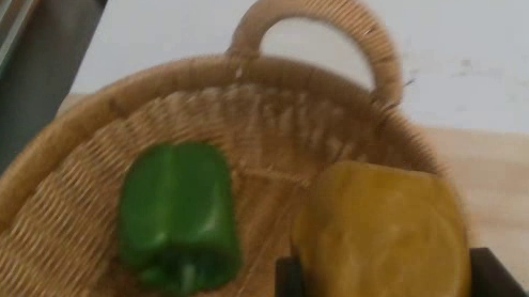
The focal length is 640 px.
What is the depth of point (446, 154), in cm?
42.8
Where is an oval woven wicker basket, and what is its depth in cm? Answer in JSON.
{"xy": [43, 277], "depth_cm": 38.0}
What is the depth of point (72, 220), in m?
0.392
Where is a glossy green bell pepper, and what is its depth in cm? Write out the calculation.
Pixel: (179, 215)
Edges: (165, 144), (186, 296)
Span in pixels = √((186 − 165)² + (296 − 144)²) = 153 px
Physical span ≈ 8.8 cm
Distance = focal length × physical span ÷ span in pixels = 640 × 8.8 ÷ 153 = 36.8 cm
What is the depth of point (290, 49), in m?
0.484
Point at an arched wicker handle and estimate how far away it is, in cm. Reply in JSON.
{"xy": [314, 13], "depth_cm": 34.8}
